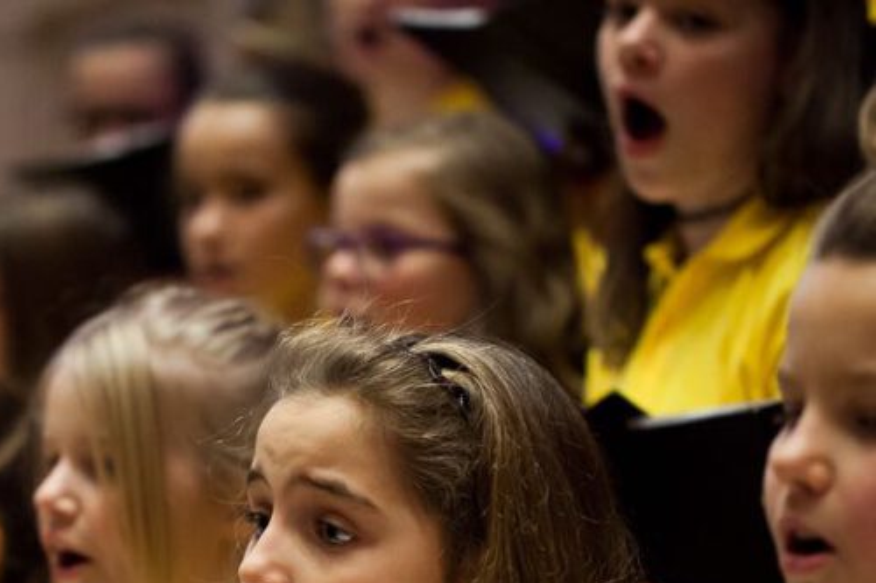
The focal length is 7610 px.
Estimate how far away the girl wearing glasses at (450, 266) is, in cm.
468.0
